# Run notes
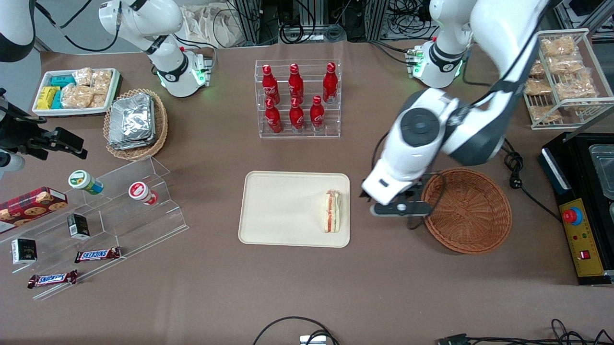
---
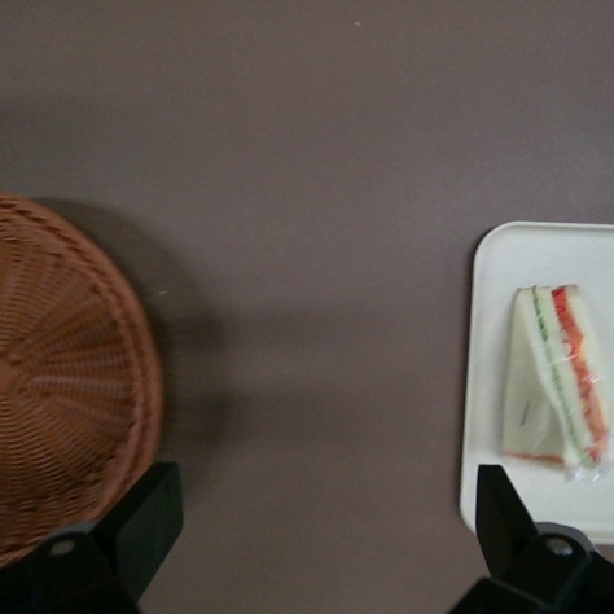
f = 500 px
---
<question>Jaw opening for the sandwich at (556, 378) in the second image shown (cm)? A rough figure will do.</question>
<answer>approx. 7 cm</answer>
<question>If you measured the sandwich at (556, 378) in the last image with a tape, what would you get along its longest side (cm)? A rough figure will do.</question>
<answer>approx. 14 cm</answer>
